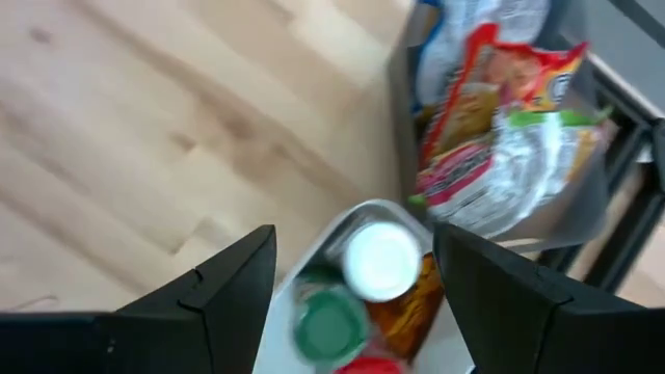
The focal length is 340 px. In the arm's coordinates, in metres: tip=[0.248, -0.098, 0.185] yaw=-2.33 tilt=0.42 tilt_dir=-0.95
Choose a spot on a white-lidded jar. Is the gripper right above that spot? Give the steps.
White-lidded jar: pixel (381, 254)
Where the gripper would land: (324, 216)
Error right in the image ≈ 0.027 m
Error up in the image ≈ -0.017 m
Image right, in the arm's axes = (cos(yaw), sin(yaw)) = (cos(-2.33), sin(-2.33)) = (-0.688, -0.725)
Image up, in the arm's axes = (-sin(yaw), cos(yaw)) = (0.725, -0.688)
Move = error right × image right + error up × image up = 0.027 × (-0.688, -0.725) + (-0.017) × (0.725, -0.688) = (-0.031, -0.008) m
Goal = tip + move = (0.248, -0.098) + (-0.031, -0.008) = (0.217, -0.106) m
Distance to move = √((-0.031)² + (-0.008)²) = 0.032 m
Lined up (within 0.02 m)? 0.032 ≥ 0.02, so no
